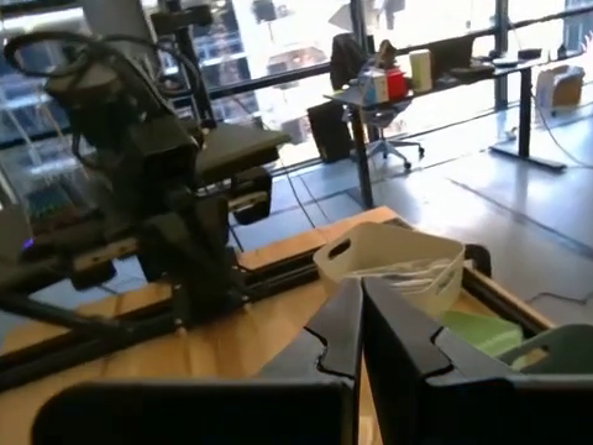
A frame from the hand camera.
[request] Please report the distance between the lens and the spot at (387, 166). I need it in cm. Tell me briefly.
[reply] It's roughly 345 cm from the lens.
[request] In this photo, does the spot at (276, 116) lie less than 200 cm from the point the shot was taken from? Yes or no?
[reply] no
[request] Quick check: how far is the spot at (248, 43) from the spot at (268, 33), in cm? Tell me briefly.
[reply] Roughly 19 cm.
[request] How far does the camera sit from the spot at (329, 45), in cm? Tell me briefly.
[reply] About 353 cm.
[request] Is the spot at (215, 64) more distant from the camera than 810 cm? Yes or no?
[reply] no
